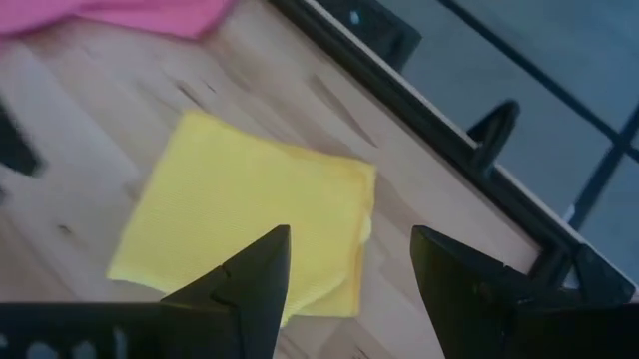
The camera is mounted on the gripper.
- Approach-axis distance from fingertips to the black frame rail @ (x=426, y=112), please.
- 0.243 m.
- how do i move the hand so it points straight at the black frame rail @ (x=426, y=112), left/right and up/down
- Right 0.097 m, up 0.006 m.
